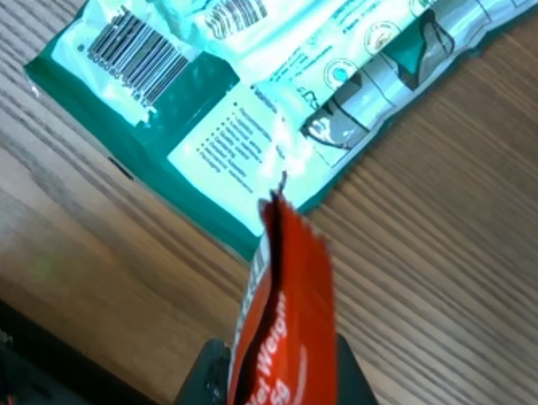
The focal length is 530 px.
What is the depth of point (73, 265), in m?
0.313
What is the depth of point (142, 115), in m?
0.241
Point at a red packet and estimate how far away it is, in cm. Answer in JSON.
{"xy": [282, 379], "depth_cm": 6.0}
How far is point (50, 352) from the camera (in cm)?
33.3
